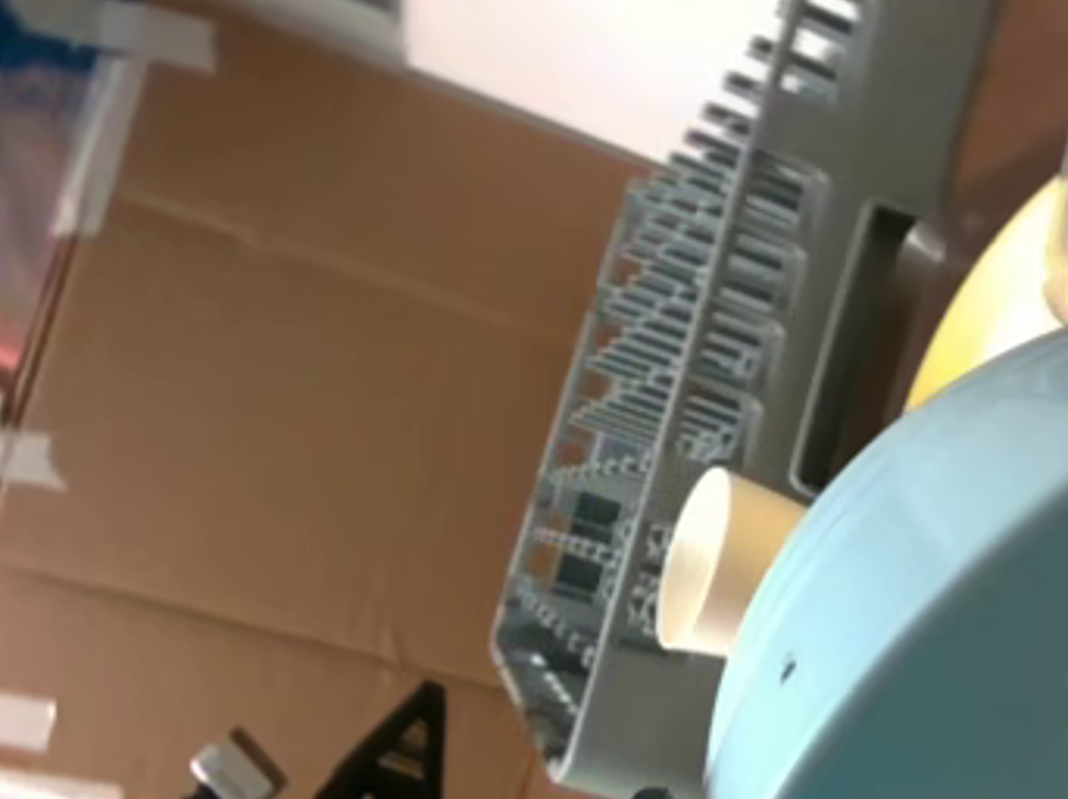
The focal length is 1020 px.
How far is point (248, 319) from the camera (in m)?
1.03
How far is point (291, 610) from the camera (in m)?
1.06
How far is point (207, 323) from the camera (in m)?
1.02
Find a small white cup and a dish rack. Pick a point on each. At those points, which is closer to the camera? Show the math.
Small white cup: pixel (735, 525), depth ~ 39.1 cm
Dish rack: pixel (763, 226), depth ~ 49.5 cm
Compare the depths: 39.1 < 49.5
Answer: small white cup
